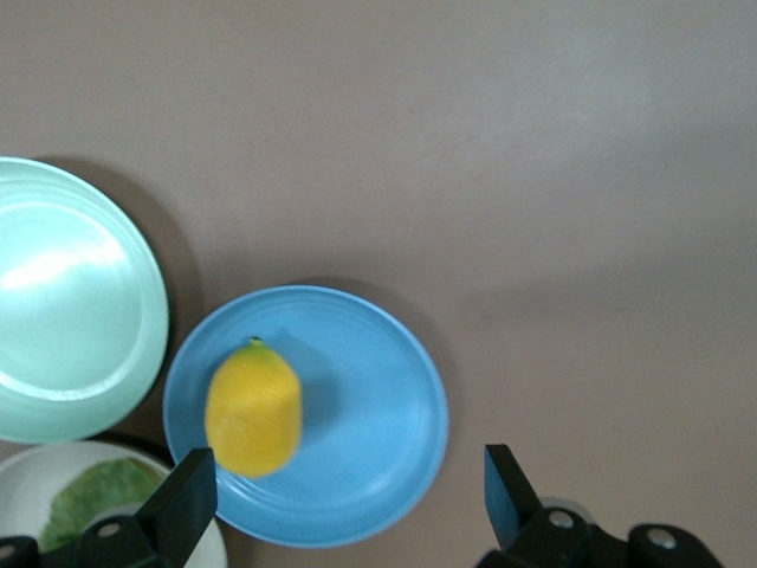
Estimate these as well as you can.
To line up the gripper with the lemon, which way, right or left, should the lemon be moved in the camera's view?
right
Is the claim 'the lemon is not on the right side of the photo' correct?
yes
